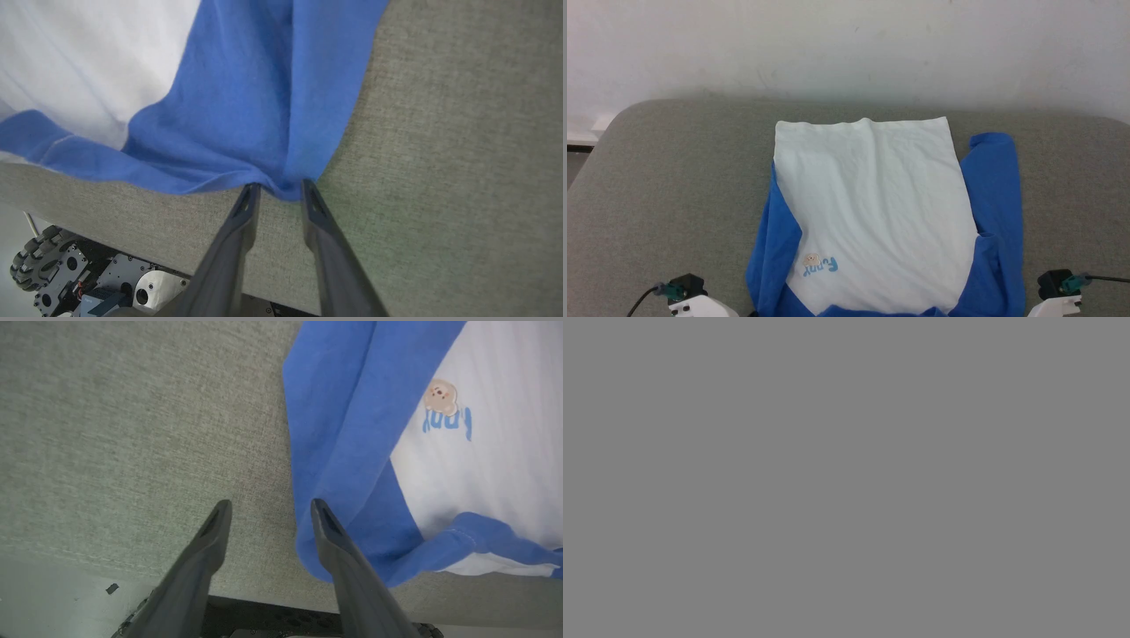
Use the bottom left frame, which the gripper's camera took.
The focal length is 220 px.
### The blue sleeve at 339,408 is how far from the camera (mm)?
113 mm

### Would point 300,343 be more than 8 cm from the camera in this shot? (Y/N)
Y

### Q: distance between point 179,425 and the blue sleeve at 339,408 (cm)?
8 cm

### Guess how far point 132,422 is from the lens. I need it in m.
0.11 m

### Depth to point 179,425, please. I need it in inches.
4 in

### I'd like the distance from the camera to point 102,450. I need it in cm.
11 cm

